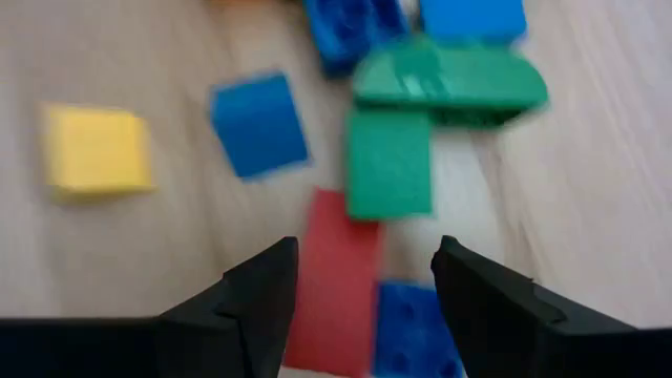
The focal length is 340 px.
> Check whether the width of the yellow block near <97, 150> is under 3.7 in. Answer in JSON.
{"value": true}
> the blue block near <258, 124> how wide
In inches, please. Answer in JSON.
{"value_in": 1.2}
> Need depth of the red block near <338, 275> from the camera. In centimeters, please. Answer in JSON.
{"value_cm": 11.2}
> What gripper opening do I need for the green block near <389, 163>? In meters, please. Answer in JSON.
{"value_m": 0.029}
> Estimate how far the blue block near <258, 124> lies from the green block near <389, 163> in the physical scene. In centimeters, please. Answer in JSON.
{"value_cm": 5.0}
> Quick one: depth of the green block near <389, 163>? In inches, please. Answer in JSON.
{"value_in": 4.5}
